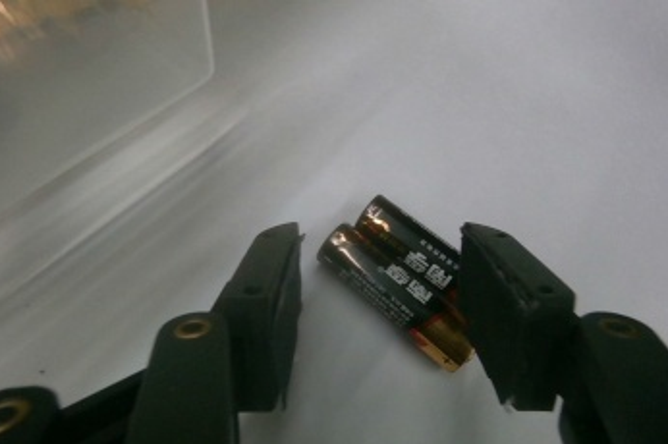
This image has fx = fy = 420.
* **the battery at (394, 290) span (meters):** 0.050
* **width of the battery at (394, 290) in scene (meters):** 0.014
